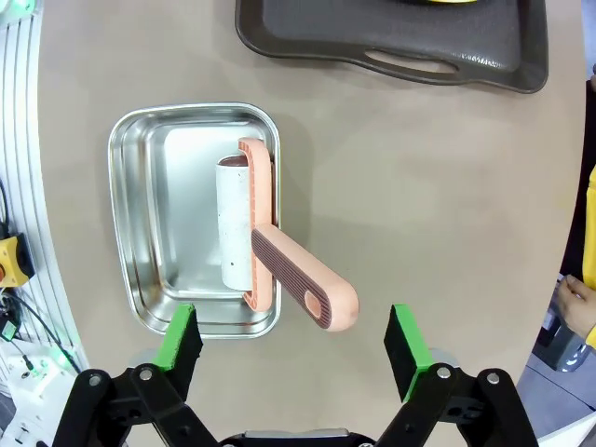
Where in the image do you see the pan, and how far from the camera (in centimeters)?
[140,214], 26.8 centimeters

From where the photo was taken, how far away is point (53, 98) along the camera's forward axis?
0.811ft

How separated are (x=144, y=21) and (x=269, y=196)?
196mm

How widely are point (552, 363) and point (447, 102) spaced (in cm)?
131.7

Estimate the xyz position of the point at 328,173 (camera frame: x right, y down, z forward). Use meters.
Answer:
(0.025, -0.047, 0.286)

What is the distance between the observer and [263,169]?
0.737 ft

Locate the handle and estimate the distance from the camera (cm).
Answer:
(303, 289), 16.2 cm

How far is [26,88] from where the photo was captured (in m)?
0.363

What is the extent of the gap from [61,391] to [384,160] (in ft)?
2.190

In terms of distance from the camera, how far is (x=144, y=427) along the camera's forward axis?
0.376 metres

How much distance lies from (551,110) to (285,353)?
38.9cm

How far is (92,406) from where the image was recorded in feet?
0.235

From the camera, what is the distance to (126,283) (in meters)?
0.246

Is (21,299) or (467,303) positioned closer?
(467,303)

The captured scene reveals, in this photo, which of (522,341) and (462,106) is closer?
(462,106)

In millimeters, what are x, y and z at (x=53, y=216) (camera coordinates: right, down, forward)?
(-252, -13, 283)

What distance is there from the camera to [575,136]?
0.280 m

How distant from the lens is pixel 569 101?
0.880 feet

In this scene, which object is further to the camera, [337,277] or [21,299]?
[21,299]
